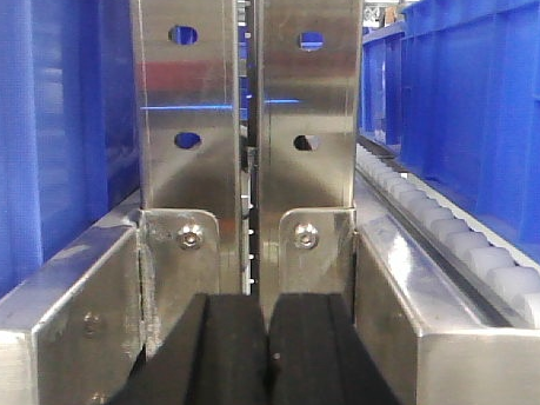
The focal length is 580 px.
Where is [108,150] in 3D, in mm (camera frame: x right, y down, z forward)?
(-97, -32, 348)

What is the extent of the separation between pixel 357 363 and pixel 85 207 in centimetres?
27.0

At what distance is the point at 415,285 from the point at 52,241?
170 millimetres

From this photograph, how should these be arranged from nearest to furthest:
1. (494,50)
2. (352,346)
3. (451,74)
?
(352,346)
(494,50)
(451,74)

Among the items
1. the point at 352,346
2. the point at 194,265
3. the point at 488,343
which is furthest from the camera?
the point at 194,265

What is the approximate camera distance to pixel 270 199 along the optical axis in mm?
279

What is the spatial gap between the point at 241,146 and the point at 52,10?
113 mm

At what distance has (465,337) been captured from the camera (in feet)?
0.597

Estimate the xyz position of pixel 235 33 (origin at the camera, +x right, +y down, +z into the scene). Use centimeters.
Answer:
(-1.4, -7.2, 24.5)

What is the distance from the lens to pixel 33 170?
25.0 centimetres

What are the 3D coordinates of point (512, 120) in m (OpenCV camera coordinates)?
(0.133, -0.045, 0.321)

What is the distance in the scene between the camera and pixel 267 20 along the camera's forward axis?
0.238m

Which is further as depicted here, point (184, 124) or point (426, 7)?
point (426, 7)

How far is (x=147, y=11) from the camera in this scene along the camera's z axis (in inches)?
9.89

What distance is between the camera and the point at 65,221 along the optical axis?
300 mm

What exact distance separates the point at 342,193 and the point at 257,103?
0.220ft

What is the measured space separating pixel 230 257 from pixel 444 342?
0.127 metres

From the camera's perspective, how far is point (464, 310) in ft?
0.647

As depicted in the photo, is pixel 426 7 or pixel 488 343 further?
pixel 426 7

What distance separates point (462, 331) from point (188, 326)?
0.113 m

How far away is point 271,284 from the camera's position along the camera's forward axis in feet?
0.926

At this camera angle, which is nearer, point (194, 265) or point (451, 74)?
point (194, 265)

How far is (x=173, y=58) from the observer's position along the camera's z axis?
260 mm
